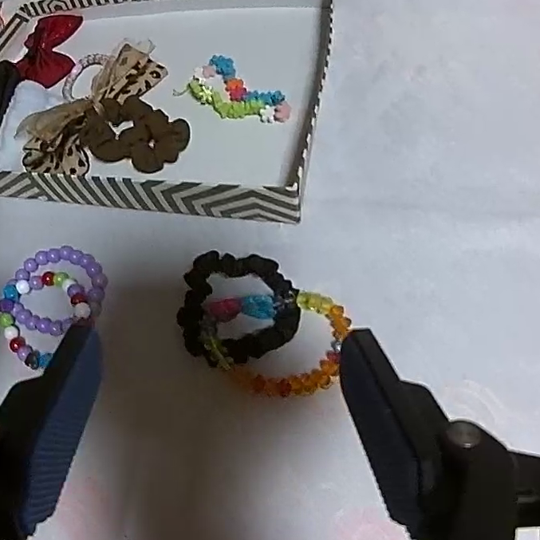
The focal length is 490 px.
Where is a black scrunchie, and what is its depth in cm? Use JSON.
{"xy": [199, 333], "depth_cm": 25.0}
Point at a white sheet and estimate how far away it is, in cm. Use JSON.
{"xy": [510, 206], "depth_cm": 25.5}
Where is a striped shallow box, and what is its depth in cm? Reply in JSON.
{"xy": [116, 192], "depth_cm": 30.0}
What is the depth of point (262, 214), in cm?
28.2
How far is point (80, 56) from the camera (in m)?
0.435
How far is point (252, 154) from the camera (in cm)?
31.9
